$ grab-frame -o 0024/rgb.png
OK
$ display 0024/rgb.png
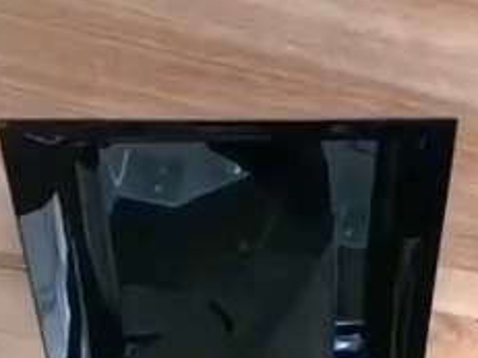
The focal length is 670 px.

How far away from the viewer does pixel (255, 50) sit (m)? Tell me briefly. Pixel (255, 50) sits 0.101 meters from the camera.
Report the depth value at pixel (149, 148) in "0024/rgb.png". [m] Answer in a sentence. The range from the camera to pixel (149, 148) in "0024/rgb.png" is 0.113 meters.
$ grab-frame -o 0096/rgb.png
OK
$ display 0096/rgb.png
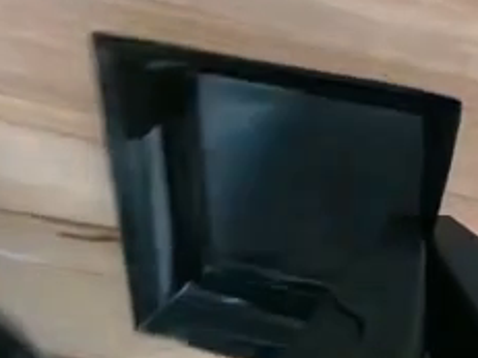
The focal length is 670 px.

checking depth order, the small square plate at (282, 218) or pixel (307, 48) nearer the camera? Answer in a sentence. Of the small square plate at (282, 218) and pixel (307, 48), the camera is closer to pixel (307, 48).
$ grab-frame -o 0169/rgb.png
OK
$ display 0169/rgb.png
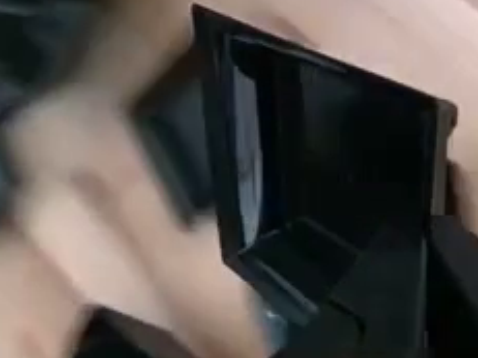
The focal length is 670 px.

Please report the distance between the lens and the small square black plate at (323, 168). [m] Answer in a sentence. The small square black plate at (323, 168) is at a depth of 0.130 meters.
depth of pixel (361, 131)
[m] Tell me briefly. Looking through the camera, pixel (361, 131) is about 0.119 meters away.
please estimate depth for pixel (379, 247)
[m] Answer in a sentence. The estimated depth of pixel (379, 247) from the camera is 0.089 meters.
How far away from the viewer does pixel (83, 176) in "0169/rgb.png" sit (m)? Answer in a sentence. The range from the camera to pixel (83, 176) in "0169/rgb.png" is 0.333 meters.
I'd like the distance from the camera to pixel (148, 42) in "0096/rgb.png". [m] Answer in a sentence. The picture puts pixel (148, 42) in "0096/rgb.png" at a depth of 0.121 meters.
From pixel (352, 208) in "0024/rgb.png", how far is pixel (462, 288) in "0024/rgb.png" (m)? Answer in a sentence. The Euclidean distance from pixel (352, 208) in "0024/rgb.png" to pixel (462, 288) in "0024/rgb.png" measures 0.028 meters.
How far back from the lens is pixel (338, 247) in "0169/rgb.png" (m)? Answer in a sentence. Seen from the camera, pixel (338, 247) in "0169/rgb.png" lies at a depth of 0.136 meters.
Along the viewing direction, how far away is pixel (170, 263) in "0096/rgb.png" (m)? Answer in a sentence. The camera sees pixel (170, 263) in "0096/rgb.png" at a depth of 0.148 meters.
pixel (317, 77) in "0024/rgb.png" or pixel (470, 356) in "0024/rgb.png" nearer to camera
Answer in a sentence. Checking pixel (317, 77) in "0024/rgb.png" against pixel (470, 356) in "0024/rgb.png", the one with less depth is pixel (317, 77) in "0024/rgb.png".
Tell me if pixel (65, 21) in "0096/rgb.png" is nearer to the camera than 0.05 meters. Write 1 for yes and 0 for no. 0
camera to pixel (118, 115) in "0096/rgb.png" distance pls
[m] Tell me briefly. Measured from the camera, pixel (118, 115) in "0096/rgb.png" is 0.129 meters away.
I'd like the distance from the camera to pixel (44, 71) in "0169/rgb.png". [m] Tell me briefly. Pixel (44, 71) in "0169/rgb.png" lies at roughly 0.308 meters from the camera.
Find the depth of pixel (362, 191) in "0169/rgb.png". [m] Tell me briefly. The camera is separated from pixel (362, 191) in "0169/rgb.png" by 0.125 meters.
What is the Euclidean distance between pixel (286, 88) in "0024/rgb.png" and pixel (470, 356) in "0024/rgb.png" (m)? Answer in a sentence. Going straight from pixel (286, 88) in "0024/rgb.png" to pixel (470, 356) in "0024/rgb.png" covers 0.071 meters.
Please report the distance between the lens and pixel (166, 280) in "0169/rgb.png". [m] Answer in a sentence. The estimated depth of pixel (166, 280) in "0169/rgb.png" from the camera is 0.303 meters.
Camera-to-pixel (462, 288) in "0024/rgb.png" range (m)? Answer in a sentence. From where the picture was taken, pixel (462, 288) in "0024/rgb.png" is about 0.125 meters away.
